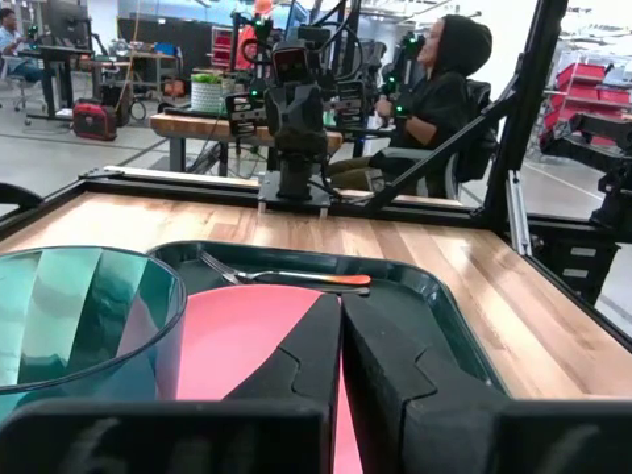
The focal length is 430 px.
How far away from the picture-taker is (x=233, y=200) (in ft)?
2.487

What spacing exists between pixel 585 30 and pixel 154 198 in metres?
5.915

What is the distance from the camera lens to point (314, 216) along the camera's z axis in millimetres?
751

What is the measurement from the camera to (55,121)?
5.233 metres

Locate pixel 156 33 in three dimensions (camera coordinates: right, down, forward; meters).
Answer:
(-1.925, -2.440, 5.044)

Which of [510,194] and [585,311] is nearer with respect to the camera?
[585,311]

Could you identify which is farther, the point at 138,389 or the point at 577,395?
the point at 577,395

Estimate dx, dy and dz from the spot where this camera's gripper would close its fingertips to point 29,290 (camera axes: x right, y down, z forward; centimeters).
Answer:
(-12.1, 0.1, 5.5)

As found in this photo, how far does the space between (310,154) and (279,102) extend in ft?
0.613

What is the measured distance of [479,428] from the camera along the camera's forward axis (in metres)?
0.041

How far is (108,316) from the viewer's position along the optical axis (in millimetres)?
175

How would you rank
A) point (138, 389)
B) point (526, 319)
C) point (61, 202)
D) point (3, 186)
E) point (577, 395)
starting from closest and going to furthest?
point (138, 389)
point (577, 395)
point (526, 319)
point (3, 186)
point (61, 202)

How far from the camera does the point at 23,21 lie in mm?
4879

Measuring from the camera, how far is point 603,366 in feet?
1.396

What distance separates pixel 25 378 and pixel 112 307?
4.0 centimetres

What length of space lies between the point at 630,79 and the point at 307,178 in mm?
6069

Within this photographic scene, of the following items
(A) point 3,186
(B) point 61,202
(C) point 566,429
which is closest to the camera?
(C) point 566,429

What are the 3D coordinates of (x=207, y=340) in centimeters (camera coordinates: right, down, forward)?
(-9.9, 9.3, 38.2)

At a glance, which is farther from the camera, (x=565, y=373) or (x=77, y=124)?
(x=77, y=124)

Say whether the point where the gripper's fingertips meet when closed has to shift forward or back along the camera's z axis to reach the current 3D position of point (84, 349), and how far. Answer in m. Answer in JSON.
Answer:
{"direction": "forward", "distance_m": 0.063}

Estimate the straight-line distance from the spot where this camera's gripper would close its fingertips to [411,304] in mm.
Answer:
402

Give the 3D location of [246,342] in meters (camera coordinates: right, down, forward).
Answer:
(-0.063, 0.096, 0.385)

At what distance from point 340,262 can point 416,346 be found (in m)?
0.467

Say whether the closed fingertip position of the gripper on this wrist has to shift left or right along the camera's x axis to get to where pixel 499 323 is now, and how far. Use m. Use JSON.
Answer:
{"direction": "right", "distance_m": 0.198}

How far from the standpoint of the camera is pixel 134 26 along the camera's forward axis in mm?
4925

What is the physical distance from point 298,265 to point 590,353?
0.331 meters

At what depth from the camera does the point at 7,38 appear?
4.890 metres
